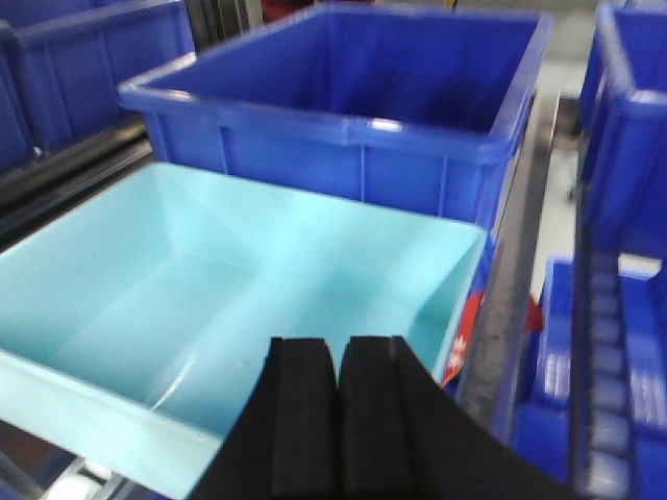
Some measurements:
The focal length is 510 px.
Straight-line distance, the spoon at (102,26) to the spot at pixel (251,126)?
Not found
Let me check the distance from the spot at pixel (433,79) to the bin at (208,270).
52.9 cm
